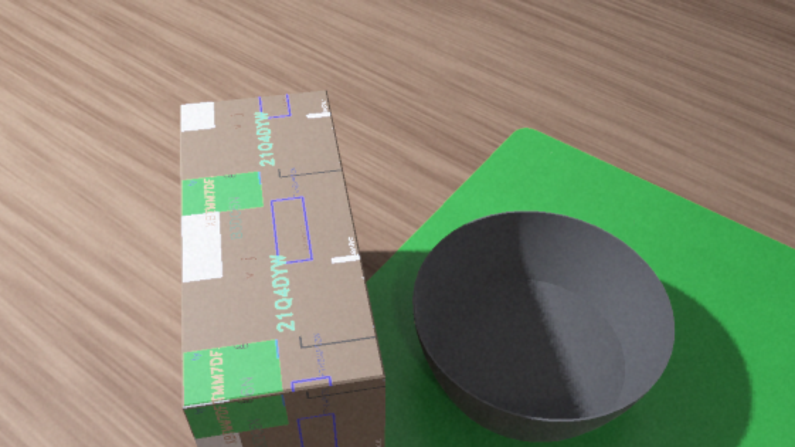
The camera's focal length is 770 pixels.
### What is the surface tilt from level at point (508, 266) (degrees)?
Approximately 69°.

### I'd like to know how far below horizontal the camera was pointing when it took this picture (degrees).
Approximately 47°.

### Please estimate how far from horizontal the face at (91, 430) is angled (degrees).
Approximately 0°.

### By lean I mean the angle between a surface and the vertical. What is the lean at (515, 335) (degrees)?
Approximately 90°.

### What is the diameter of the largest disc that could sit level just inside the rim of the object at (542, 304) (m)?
Approximately 0.125 metres.

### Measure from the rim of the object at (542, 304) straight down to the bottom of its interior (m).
Approximately 0.043 metres.

